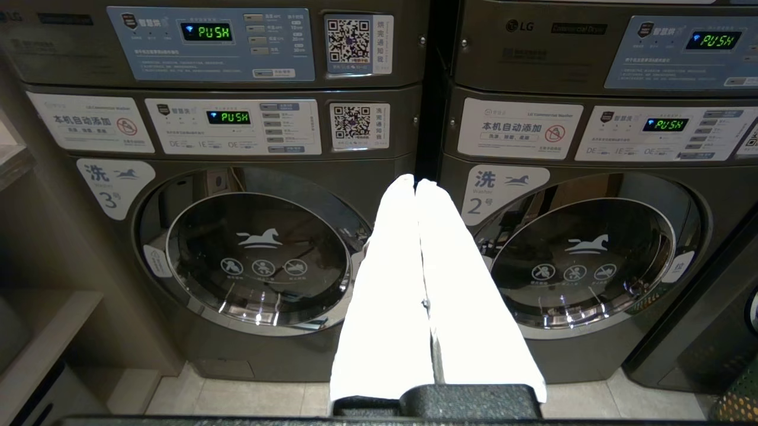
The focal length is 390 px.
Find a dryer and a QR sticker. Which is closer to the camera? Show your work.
Dryer: at (598, 128), depth ≈ 65.5 cm
QR sticker: at (348, 31), depth ≈ 56.5 cm
Comparison: 56.5 < 65.5
Closer: QR sticker
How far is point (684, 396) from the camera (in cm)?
125.4
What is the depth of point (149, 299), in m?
1.058
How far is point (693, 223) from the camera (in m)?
0.819
